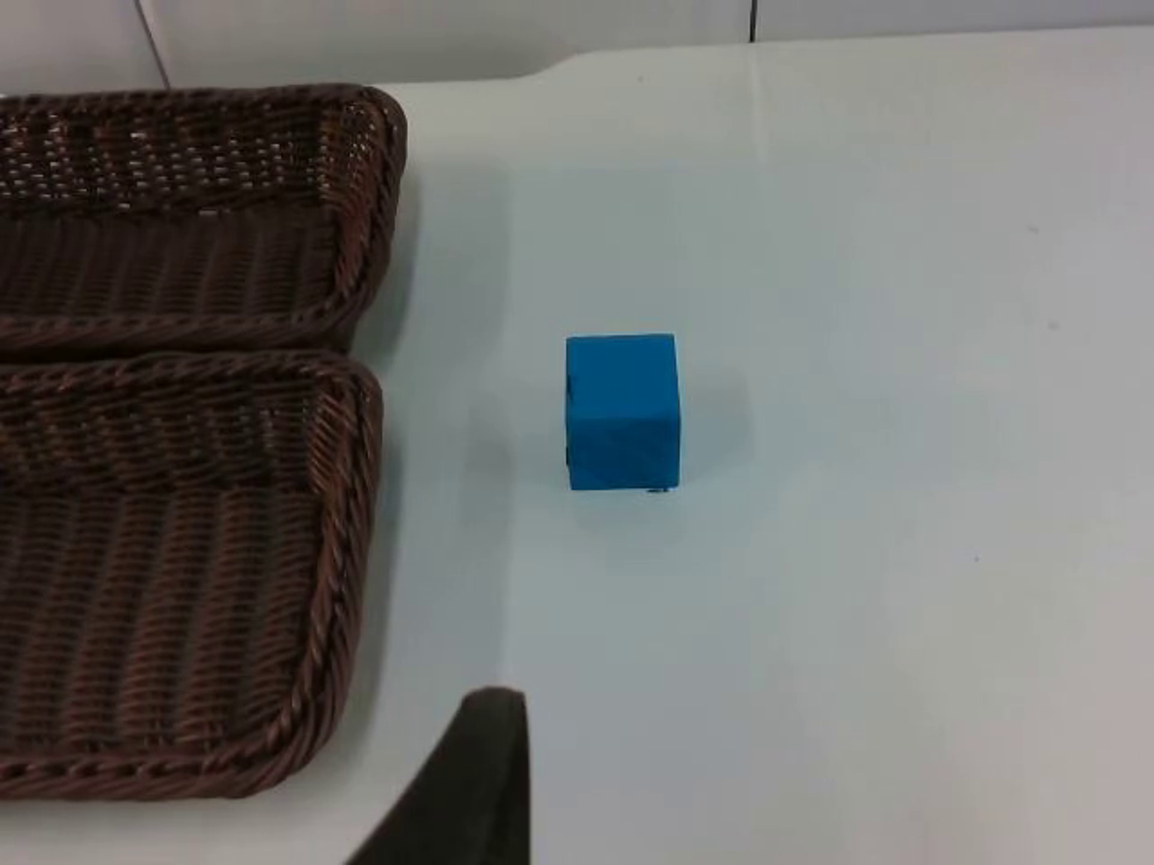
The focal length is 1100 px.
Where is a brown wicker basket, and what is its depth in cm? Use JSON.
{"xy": [186, 494], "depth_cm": 48.6}
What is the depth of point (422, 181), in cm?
64.6
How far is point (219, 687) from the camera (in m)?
0.421
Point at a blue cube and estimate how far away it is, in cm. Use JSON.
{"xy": [622, 406], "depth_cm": 45.5}
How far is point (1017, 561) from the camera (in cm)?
44.9
